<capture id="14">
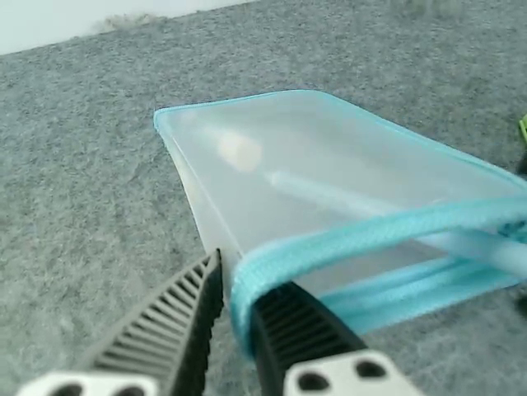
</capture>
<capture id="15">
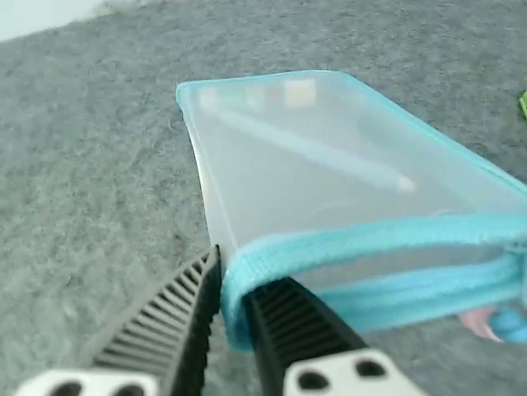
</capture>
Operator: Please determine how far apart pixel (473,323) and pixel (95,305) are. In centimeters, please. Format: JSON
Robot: {"answer_cm": 19.4}
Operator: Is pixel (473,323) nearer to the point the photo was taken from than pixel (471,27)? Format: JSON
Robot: {"answer": true}
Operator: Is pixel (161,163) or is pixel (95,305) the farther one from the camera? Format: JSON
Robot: {"answer": "pixel (161,163)"}
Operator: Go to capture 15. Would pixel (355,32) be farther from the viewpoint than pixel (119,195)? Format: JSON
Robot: {"answer": true}
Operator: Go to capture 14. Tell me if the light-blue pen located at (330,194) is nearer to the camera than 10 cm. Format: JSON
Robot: {"answer": false}
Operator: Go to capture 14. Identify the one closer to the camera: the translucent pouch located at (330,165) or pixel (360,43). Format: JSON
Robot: {"answer": "translucent pouch located at (330,165)"}
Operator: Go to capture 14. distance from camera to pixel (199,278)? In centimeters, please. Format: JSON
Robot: {"answer_cm": 10.9}
